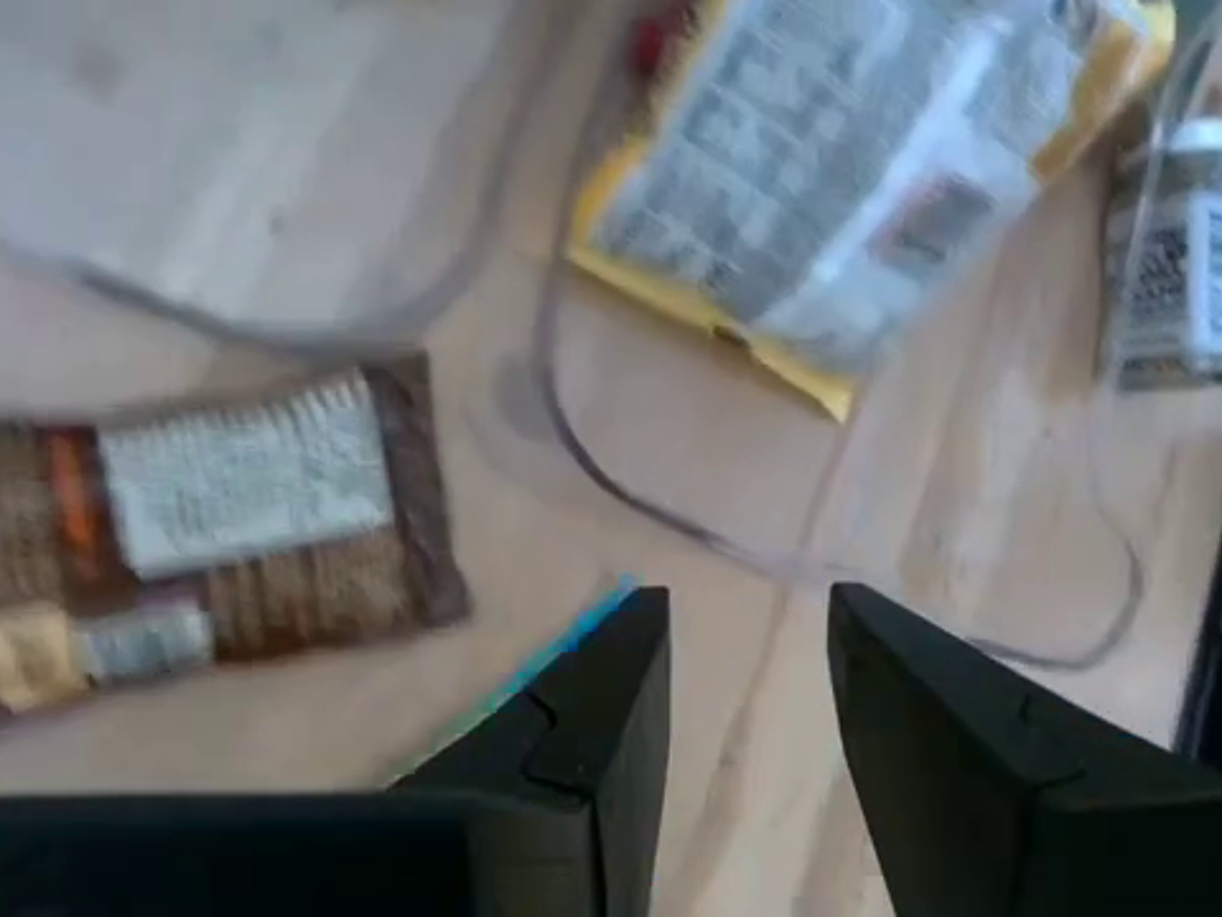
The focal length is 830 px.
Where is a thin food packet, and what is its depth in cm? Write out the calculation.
Pixel: (169, 538)
Edges: (129, 414), (174, 672)
Apparent span = √((174 − 129)² + (672 − 414)²) = 262 px
Actual span ≈ 5.7 cm
Depth = focal length × actual span ÷ apparent span = 830 × 5.7 ÷ 262 = 18.1 cm
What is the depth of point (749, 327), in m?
0.259
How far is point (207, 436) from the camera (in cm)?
18.0
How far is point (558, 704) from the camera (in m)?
0.072
